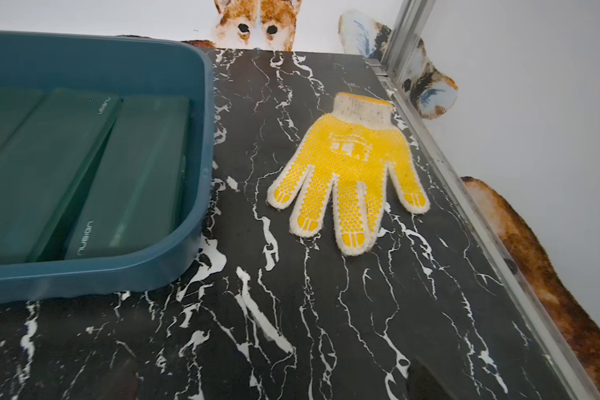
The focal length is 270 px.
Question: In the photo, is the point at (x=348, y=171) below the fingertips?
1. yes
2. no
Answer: 2

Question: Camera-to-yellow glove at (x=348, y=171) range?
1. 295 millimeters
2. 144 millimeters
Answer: 1

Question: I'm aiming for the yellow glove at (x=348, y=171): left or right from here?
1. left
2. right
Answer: 2

